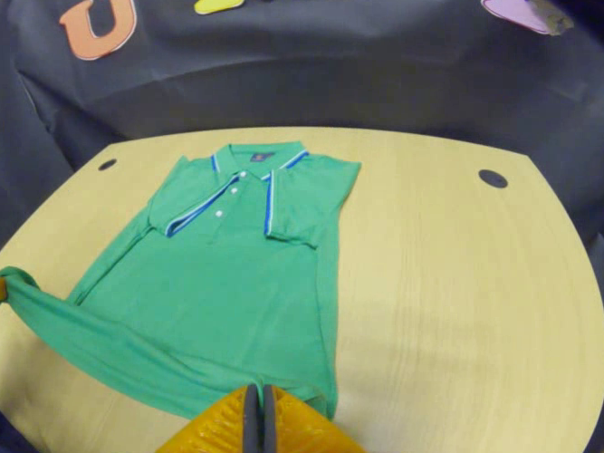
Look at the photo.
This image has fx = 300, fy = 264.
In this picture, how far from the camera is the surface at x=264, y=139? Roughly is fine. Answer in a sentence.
Measured from the camera, the surface at x=264, y=139 is 59 centimetres away.

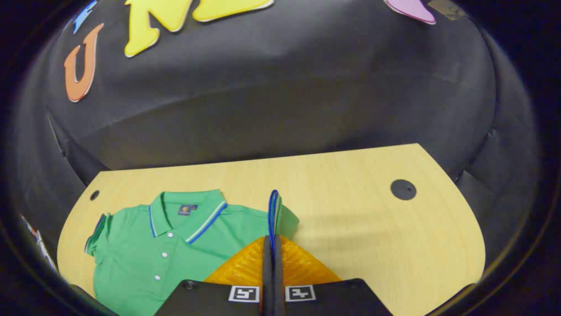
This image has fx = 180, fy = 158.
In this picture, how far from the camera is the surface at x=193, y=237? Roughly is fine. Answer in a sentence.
Measured from the camera, the surface at x=193, y=237 is 24 centimetres away.

